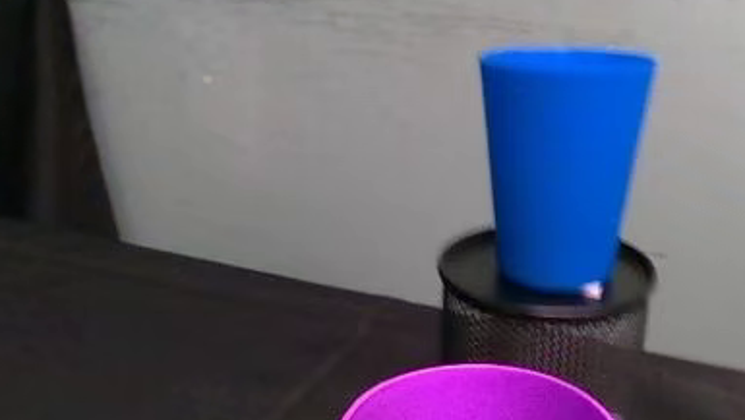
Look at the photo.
Could you tell me the width of the blue cup?
That'd be about 49 millimeters.
